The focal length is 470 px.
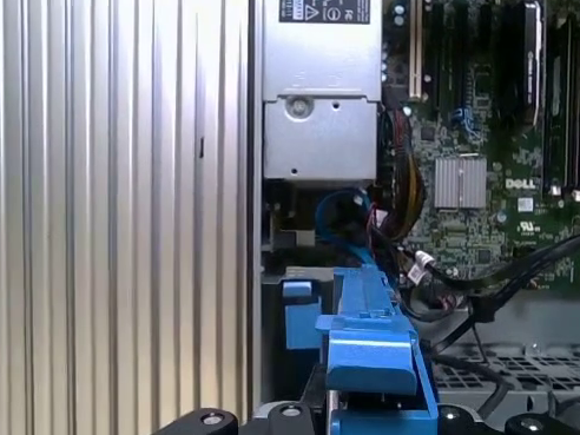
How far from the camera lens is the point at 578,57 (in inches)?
14.88

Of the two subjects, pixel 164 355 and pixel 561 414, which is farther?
pixel 164 355

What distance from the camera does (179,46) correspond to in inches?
17.15

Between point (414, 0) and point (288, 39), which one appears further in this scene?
point (414, 0)

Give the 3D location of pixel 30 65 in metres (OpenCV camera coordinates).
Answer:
(-0.235, -0.137, 0.444)

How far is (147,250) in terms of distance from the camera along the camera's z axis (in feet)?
1.43

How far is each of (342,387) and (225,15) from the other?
404 mm

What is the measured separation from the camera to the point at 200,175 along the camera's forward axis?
0.43 meters

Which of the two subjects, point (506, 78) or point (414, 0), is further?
point (414, 0)

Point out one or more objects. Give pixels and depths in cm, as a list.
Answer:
- blue carrier (377, 403): 10.5 cm

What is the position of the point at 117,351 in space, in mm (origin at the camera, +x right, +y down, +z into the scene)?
(-160, 125, 440)

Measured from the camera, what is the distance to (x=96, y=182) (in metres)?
0.44

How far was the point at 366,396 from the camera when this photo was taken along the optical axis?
4.18 inches

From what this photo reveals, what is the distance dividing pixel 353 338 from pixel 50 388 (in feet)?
1.40

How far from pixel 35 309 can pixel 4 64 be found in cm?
22.5

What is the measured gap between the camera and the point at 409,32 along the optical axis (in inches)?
15.25

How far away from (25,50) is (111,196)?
15.3cm

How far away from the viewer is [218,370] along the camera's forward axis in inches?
16.97
